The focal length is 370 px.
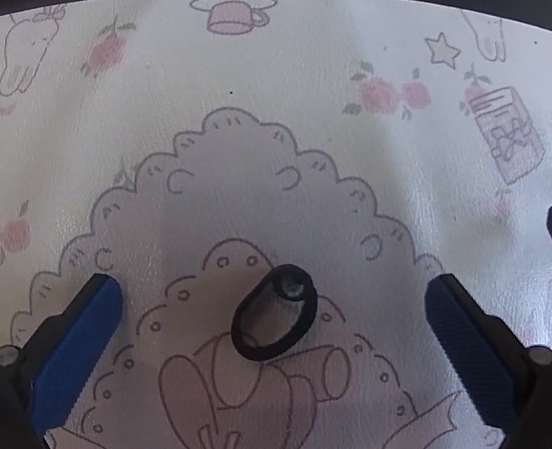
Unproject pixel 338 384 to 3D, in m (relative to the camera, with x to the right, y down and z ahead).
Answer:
(0.022, 0.057, 0.121)

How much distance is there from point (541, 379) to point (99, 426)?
0.135 metres

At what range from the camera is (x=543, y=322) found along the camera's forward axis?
5.25 inches

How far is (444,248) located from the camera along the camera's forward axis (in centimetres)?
13.1

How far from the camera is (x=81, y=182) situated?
0.387ft

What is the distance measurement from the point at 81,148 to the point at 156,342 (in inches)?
2.87

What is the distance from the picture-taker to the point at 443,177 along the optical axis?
0.134m

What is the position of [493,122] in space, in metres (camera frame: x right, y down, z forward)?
(0.098, -0.042, 0.141)

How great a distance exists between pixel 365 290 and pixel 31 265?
0.119m

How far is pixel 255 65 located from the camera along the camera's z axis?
0.426ft

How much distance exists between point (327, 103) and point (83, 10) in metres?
0.113

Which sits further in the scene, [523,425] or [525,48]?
[525,48]

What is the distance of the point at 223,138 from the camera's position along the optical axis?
0.412 feet

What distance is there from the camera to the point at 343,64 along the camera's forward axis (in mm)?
134

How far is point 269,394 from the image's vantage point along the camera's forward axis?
0.387 ft

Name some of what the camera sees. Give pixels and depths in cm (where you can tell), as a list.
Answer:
- small black ring (274, 321)
- printed mat (325, 85): 13.2 cm

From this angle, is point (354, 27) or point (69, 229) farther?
point (354, 27)

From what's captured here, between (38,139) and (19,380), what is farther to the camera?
(38,139)
